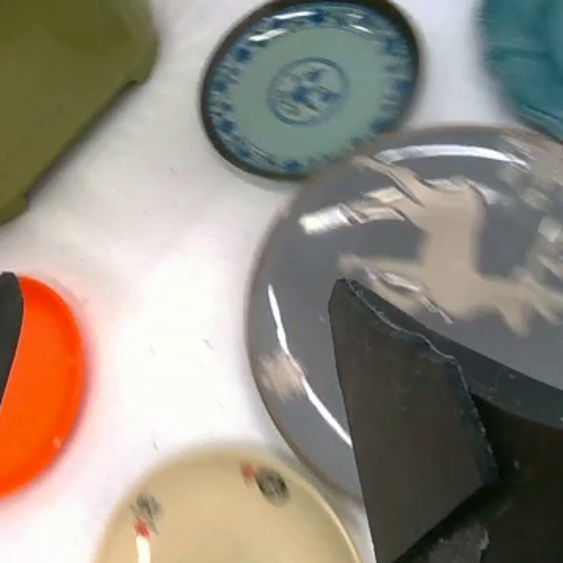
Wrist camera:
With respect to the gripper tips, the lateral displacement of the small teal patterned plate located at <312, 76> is 8 cm to the right.
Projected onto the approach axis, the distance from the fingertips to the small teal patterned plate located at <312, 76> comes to 26 cm.
